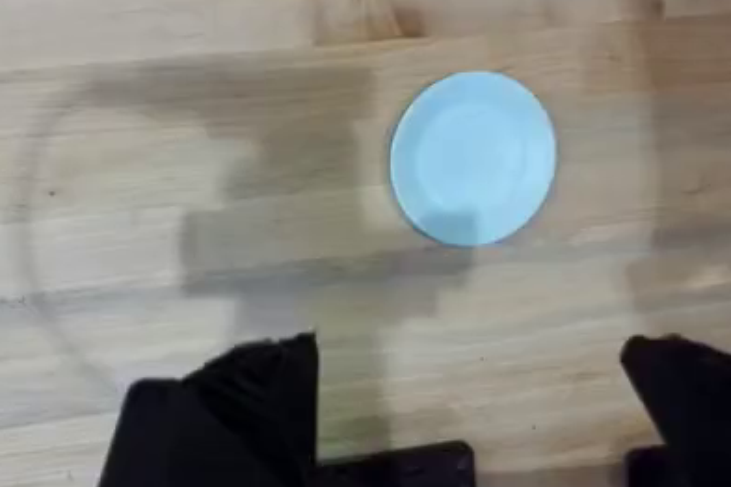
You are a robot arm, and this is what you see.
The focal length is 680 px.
Operator: Find the true width of the blue plate. Measure in centimeters. Round it.
Robot: Roughly 11 centimeters.
Operator: Tell me the distance from the viewpoint to the blue plate. Measure in centimeters. Round it.
Robot: Around 46 centimeters.
